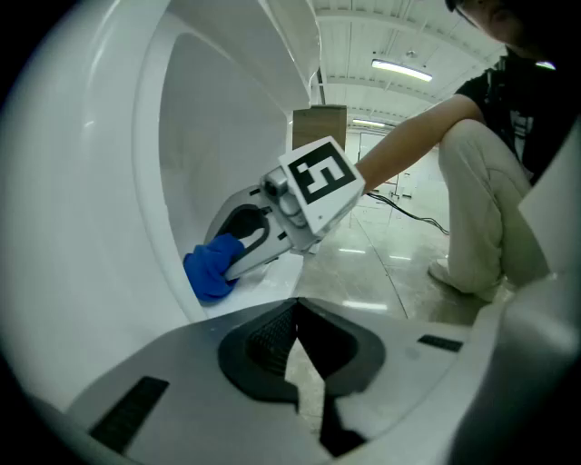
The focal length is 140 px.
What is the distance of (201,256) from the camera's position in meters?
0.133

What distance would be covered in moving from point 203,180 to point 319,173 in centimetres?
26.2

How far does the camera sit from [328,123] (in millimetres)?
736

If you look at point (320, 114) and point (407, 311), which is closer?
point (407, 311)

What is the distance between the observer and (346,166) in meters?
0.116

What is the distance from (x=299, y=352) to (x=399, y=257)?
1.582ft

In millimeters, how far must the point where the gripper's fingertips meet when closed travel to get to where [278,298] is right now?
139

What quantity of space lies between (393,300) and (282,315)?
323mm

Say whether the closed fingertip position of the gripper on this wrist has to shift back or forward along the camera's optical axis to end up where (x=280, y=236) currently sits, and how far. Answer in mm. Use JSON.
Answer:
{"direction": "forward", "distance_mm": 44}

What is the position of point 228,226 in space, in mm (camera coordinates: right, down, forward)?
(-81, -7, 166)

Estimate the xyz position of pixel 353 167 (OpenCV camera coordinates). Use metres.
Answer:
(0.057, -0.060, 0.115)

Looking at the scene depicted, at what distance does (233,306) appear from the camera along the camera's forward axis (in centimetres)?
18.6

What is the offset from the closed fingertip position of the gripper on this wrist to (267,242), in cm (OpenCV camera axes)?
(-3.6, -4.1, 4.3)

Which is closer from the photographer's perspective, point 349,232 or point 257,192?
point 257,192

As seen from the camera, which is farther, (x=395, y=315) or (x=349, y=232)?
(x=349, y=232)

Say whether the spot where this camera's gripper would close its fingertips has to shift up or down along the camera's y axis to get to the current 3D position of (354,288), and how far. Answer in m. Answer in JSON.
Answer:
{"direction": "down", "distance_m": 0.087}

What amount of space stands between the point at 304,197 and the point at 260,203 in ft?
0.203

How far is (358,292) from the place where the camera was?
0.294m

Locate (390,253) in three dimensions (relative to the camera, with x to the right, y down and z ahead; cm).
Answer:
(38.4, 8.6, 46.2)

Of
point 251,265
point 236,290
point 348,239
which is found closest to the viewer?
point 251,265

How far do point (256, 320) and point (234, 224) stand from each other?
131 mm

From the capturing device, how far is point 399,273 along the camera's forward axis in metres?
0.349

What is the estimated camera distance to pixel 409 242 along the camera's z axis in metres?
0.551

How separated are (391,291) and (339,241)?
11.71 inches

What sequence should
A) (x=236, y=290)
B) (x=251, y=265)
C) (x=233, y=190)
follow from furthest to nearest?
(x=233, y=190) > (x=236, y=290) > (x=251, y=265)

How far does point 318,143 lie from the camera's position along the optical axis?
0.421 ft

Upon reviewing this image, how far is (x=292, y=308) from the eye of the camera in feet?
0.309
